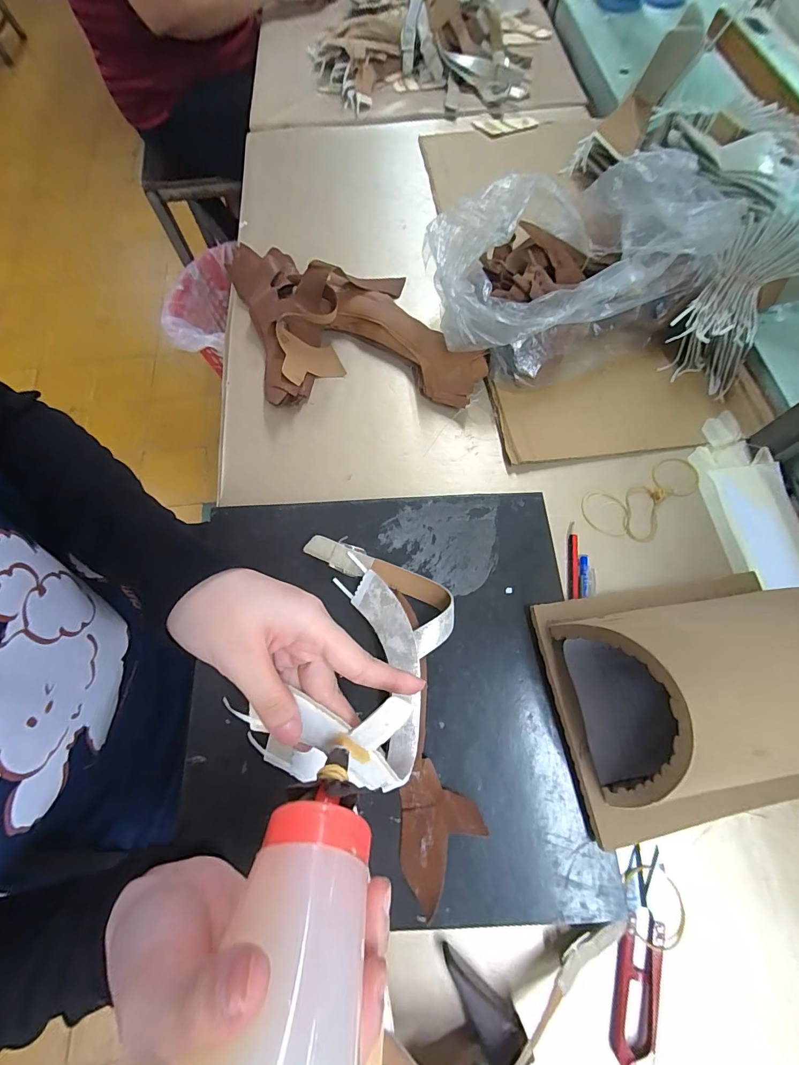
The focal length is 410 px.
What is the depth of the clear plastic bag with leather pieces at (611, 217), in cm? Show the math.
Opposite edges: (439, 317), (745, 205)
True size ≈ 33.4 cm
Size in pixels = √((745 - 439)² + (317 - 205)²) = 326 px
Distance from the camera = focal length × true size / size in pixels = 410 × 33.4 / 326 = 42.0 cm
